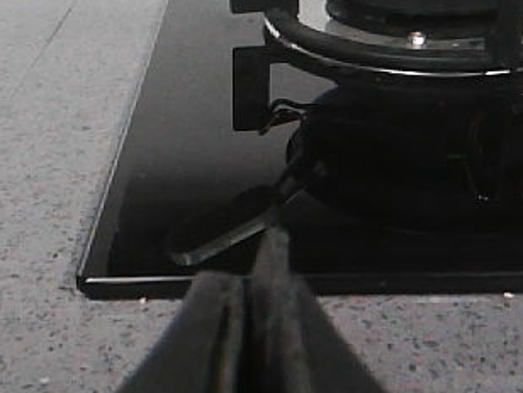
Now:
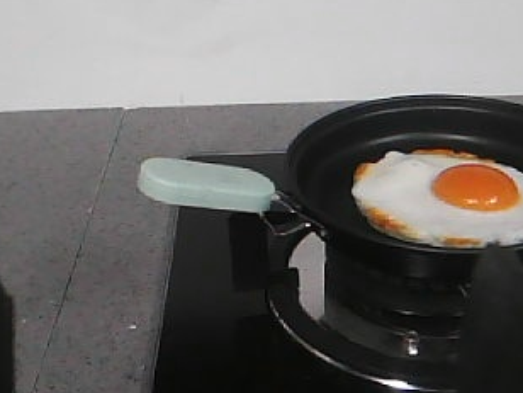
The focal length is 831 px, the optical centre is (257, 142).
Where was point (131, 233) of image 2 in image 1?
[124, 0]
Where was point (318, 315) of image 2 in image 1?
[318, 29]
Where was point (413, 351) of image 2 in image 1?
[420, 47]
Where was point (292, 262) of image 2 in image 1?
out of view
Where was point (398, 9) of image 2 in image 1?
out of view
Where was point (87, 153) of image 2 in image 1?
out of view
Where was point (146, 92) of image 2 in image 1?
out of view
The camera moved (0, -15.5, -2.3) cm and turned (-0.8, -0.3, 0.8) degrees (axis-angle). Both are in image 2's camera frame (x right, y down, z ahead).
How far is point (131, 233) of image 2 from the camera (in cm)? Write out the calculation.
Match in image 1: (124, 0)
Lens distortion: small
Without the rotation = (124, 0) rotated by (0.8, 0.3, -0.8) degrees = (126, -10)
Shift in y = -10 - 233 = -243 px
Pixels from centre = -10 - 142 = -152 px
Depth = (focal length * move down - pixels from centre * move ahead) / shift = (831 * (-15.5) - (-152) * (-2.3)) / (-243) = (-12880.5 - 349.6) / (-243) = -13230.1 / (-243) = 54.4 cm
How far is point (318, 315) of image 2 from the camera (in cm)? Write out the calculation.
Match in image 1: (318, 29)
Lens distortion: small
Without the rotation = (318, 29) rotated by (0.8, 0.3, -0.8) degrees = (321, 16)
Shift in y = 16 - 315 = -299 px
Pixels from centre = 16 - 142 = -126 px
Depth = (focal length * move down - pixels from centre * move ahead) / shift = (831 * (-15.5) - (-126) * (-2.3)) / (-299) = (-12880.5 - 289.8) / (-299) = -13170.3 / (-299) = 44.0 cm
